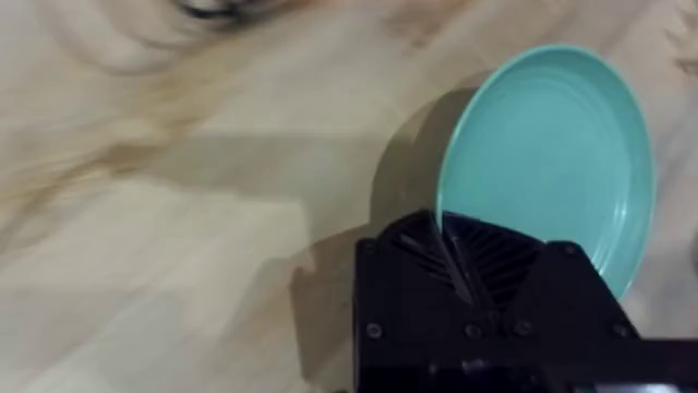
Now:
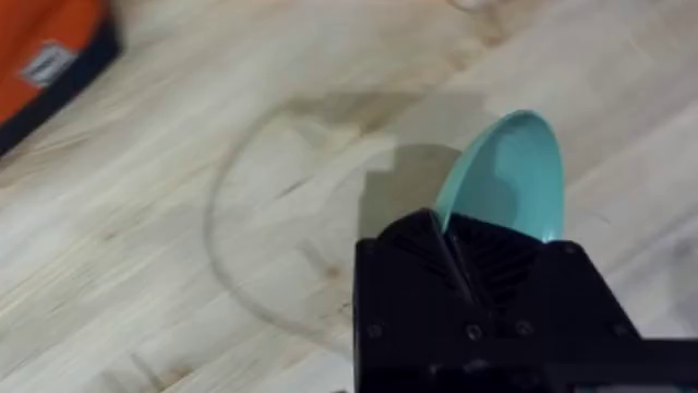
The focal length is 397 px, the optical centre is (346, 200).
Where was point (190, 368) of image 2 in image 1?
out of view
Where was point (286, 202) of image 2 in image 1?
out of view
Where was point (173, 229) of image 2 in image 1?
out of view
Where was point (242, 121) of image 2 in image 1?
out of view
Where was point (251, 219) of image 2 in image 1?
out of view
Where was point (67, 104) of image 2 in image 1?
out of view
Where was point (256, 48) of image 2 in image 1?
out of view
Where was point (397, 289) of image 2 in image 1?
on the gripper
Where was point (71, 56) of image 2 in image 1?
out of view
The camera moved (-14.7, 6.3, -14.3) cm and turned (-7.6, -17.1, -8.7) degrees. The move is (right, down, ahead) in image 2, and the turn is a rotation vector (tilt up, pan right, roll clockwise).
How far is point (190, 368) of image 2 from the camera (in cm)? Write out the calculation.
In image 1: out of view, so can't triangulate
Depth: about 37.3 cm
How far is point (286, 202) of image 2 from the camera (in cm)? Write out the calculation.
In image 1: out of view, so can't triangulate
Depth: about 36.4 cm
